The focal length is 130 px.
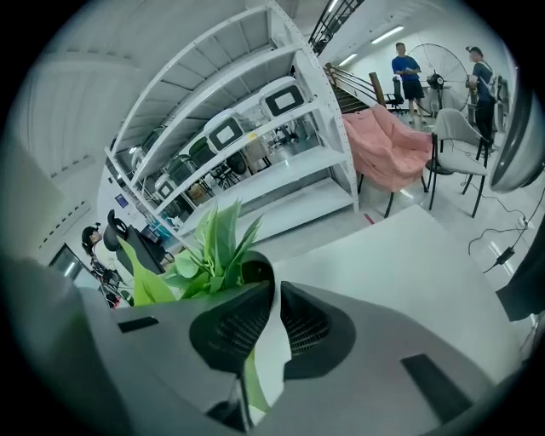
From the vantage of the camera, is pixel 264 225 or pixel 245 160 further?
pixel 245 160

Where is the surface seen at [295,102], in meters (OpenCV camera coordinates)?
(0.132, -0.774, 0.671)

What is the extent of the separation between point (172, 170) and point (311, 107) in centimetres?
132.2

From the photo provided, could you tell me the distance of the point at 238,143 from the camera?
782 mm

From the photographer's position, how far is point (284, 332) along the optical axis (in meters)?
0.152

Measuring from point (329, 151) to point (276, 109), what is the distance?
0.605m

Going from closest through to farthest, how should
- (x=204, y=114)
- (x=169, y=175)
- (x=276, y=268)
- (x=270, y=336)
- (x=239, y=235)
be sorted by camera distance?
(x=270, y=336) < (x=276, y=268) < (x=204, y=114) < (x=169, y=175) < (x=239, y=235)

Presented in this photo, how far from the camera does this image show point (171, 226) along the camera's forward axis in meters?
1.271

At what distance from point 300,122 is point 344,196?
4.019m

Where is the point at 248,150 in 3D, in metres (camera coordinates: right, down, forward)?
(-0.525, -1.345, 2.292)

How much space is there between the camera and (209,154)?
1025 mm

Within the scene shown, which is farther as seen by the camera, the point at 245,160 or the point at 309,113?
the point at 245,160

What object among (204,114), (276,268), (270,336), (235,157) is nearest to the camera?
(270,336)

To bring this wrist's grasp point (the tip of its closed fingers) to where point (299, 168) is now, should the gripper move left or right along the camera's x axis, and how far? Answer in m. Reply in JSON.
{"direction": "right", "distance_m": 0.213}

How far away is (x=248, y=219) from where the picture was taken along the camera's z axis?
1783 millimetres

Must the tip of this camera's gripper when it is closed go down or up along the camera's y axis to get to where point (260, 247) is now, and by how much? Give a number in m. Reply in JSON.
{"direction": "down", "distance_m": 0.265}

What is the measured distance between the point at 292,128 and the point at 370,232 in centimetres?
538.5

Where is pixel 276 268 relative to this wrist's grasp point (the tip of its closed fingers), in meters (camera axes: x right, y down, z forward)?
(0.009, 0.045, 0.137)

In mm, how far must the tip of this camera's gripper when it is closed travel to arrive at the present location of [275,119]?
920

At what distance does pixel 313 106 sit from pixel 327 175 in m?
1.027

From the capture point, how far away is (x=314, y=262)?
21.6cm

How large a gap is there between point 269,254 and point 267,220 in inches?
16.97

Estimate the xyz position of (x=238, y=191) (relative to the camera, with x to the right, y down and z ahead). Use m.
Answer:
(-0.408, -0.308, 1.357)

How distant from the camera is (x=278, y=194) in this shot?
174.7 cm

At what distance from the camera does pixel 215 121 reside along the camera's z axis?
701mm

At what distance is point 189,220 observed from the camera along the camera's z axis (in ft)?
4.812

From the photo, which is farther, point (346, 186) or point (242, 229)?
point (242, 229)
